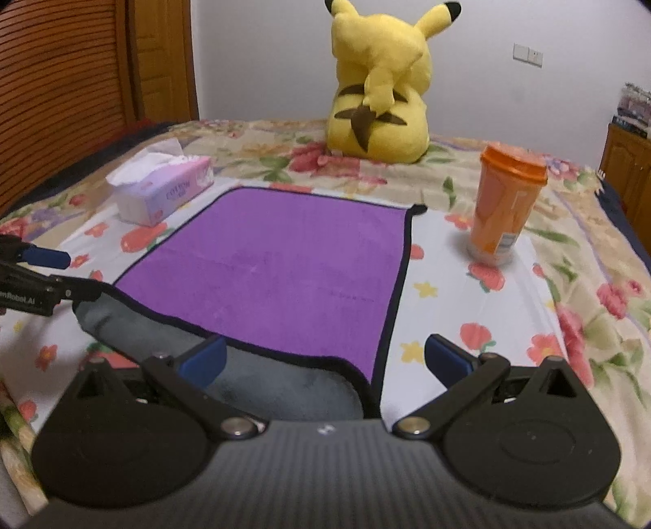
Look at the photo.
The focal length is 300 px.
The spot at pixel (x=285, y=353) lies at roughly 21.9cm from the camera.
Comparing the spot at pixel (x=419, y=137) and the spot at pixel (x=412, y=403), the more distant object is the spot at pixel (x=419, y=137).
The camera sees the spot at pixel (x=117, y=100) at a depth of 68.4cm.
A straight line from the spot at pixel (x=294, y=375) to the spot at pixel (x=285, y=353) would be 2.4cm long.
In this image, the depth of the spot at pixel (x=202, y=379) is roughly 10.3cm.
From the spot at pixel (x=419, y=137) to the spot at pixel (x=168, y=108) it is 162.0cm.
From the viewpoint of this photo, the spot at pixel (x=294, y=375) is 19.9cm away.
